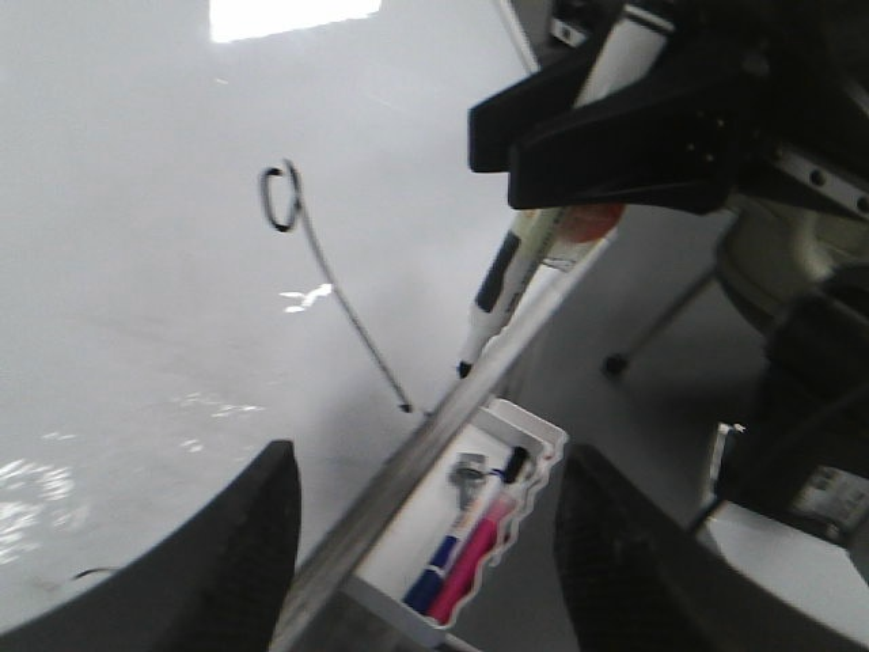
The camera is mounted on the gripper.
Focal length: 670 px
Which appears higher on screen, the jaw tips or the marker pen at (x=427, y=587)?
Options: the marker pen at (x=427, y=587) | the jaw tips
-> the jaw tips
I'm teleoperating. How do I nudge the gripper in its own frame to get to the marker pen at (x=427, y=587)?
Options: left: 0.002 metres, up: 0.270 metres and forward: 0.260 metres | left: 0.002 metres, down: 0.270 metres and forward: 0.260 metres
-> left: 0.002 metres, down: 0.270 metres and forward: 0.260 metres
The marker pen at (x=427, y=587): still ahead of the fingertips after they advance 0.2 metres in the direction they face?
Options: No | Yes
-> Yes
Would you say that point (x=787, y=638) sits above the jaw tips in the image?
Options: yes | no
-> no
